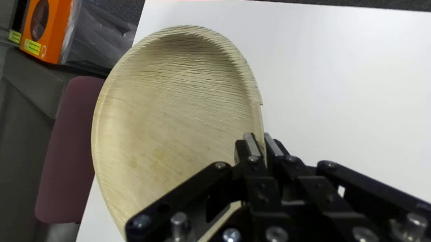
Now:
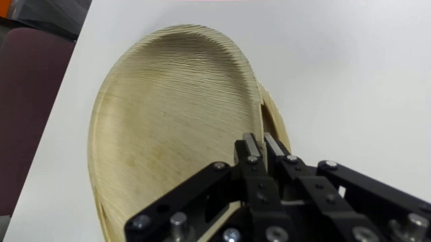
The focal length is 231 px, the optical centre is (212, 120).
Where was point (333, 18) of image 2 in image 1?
[295, 65]
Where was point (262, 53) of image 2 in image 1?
hidden
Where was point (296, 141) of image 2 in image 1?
hidden
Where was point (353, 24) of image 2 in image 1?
[307, 69]
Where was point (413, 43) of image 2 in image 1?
[344, 81]
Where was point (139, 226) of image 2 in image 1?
on the gripper
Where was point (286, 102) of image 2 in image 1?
[270, 123]
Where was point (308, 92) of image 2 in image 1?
[283, 116]
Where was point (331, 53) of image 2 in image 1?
[296, 89]
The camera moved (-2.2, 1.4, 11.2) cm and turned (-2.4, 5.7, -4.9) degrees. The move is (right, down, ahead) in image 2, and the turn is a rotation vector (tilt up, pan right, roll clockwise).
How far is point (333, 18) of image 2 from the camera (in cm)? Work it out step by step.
Same point in image 1: (295, 65)
Lens distortion: small
Without the rotation = (295, 65) rotated by (2.4, -5.7, 4.9) degrees = (275, 63)
Disparity in x = 275 - 333 = -58 px
Pixels from centre = 275 - 212 = 63 px
Depth = (focal length × move right - pixels from centre × move ahead) / disparity = (231 × (-2.2) - 63 × 11.2) / (-58) = (-508.2 - 705.6) / (-58) = -1213.8 / (-58) = 20.9 cm
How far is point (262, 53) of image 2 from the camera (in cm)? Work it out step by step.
Same point in image 1: hidden, so can't triangulate
Depth by eye ≈ 24.1 cm
